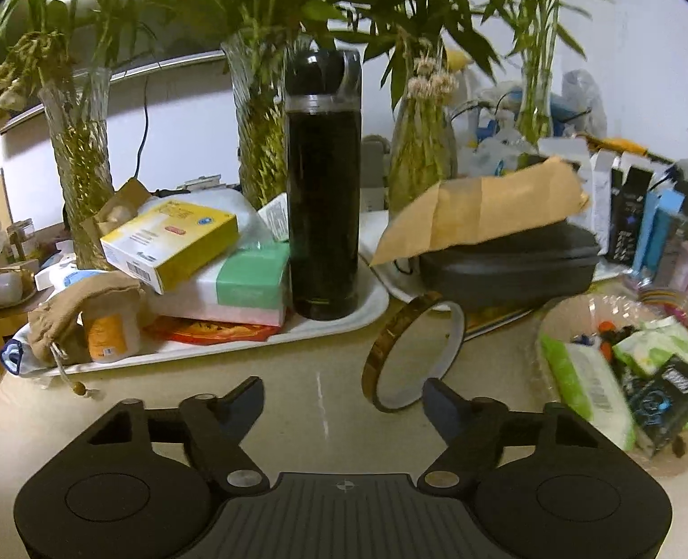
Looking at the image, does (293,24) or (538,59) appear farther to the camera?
(538,59)

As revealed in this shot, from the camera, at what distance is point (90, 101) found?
28.3cm

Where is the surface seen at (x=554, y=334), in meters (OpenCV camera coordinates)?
(0.185, 0.046, 0.252)

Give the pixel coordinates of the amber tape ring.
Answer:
(414, 352)

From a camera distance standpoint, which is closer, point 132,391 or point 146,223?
point 132,391

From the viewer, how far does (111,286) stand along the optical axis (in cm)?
22.1

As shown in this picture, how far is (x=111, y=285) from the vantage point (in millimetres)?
222

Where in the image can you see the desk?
(304,394)

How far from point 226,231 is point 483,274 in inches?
9.14

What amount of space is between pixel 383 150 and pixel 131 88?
0.73 metres

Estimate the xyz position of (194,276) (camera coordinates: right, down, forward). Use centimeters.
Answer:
(-13.0, -0.4, 27.2)

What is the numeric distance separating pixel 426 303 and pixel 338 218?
12.1 centimetres

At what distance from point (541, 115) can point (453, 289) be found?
0.44 metres

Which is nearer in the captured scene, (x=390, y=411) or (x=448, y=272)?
(x=390, y=411)

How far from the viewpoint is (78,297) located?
0.21 metres

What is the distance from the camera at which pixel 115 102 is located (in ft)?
2.28

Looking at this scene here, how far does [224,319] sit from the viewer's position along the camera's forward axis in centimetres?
28.7

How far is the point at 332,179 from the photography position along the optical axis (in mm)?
263

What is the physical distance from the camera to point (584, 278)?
0.29m
